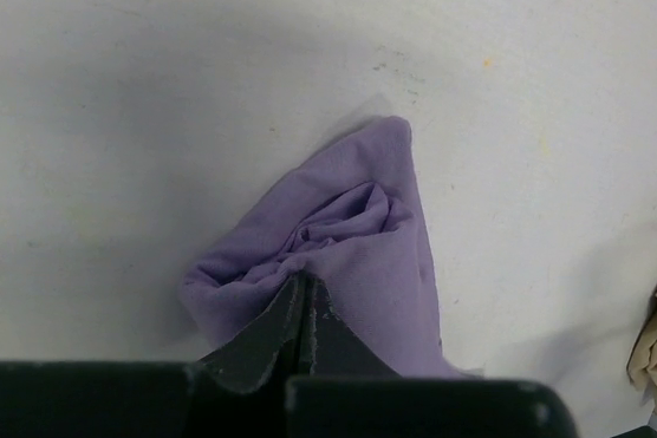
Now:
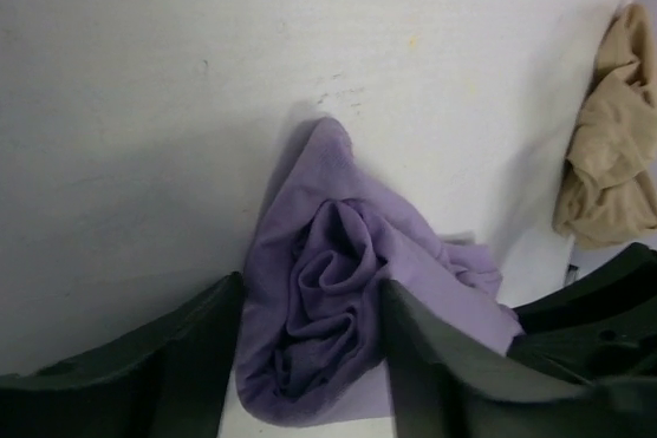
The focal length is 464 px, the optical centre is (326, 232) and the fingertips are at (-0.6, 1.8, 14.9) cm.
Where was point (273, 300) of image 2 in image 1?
[268, 225]
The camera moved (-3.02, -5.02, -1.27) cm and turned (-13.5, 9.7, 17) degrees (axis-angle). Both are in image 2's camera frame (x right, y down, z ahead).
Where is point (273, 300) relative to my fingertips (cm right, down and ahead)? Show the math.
Match in image 1: (268, 225)
Lens distortion: small
With the camera's turn undone = (268, 225) rotated by (13.5, -9.7, -17) degrees = (167, 143)
Disparity in y = 143 - 300 = -157 px
Pixels from centre = 143 - 232 = -89 px
Depth = (focal length * move down - pixels from centre * move ahead) / disparity = (464 * (-5.02) - (-89) * (-1.27)) / (-157) = (-2329.28 - 113.03) / (-157) = -2442.31 / (-157) = 15.6 cm
Right of the camera = (x - centre x) * depth / focal length = (273 - 326) * 15.6 / 464 = -1.8 cm
Down from the camera = (y - centre y) * depth / focal length = (300 - 232) * 15.6 / 464 = 2.3 cm
From the fingertips = (right, down, depth) - fingertips = (-1.8, 2.3, 15.6) - (-0.6, 1.8, 14.9) = (-1.2, 0.5, 0.7) cm
If I closed now, would that point be between the fingertips? yes
